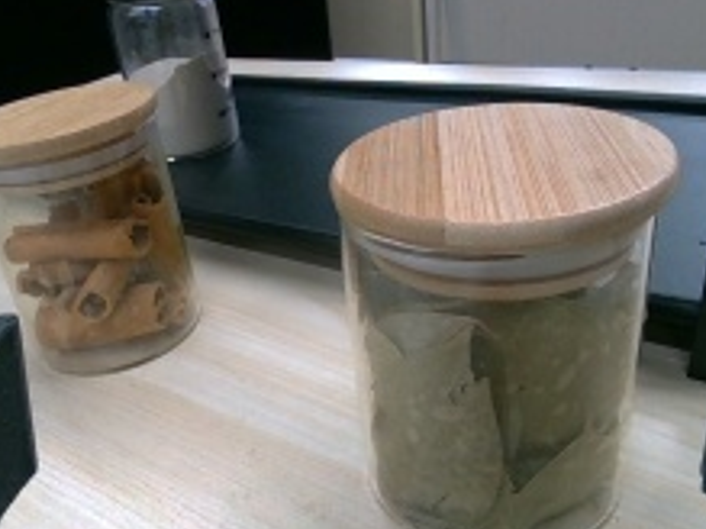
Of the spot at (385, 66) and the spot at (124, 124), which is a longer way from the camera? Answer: The spot at (385, 66)
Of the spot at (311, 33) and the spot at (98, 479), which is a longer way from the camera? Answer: The spot at (311, 33)
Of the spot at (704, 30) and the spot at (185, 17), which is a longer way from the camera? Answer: The spot at (704, 30)
